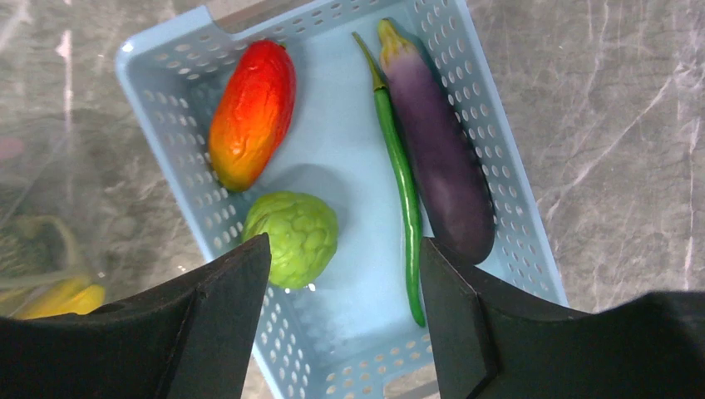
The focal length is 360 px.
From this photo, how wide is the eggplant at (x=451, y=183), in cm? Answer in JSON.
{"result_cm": 4.4}
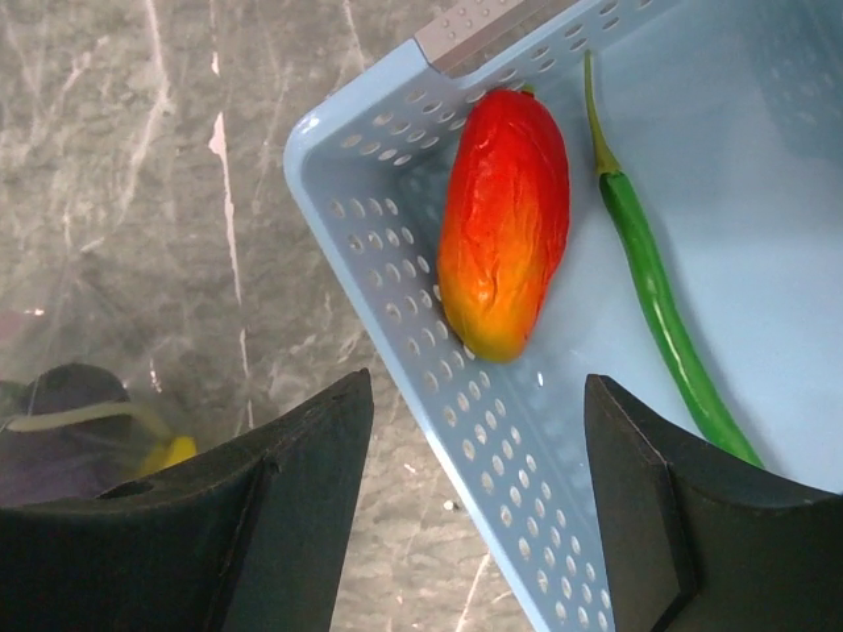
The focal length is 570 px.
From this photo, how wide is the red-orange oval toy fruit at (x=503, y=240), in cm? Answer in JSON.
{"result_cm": 5.0}
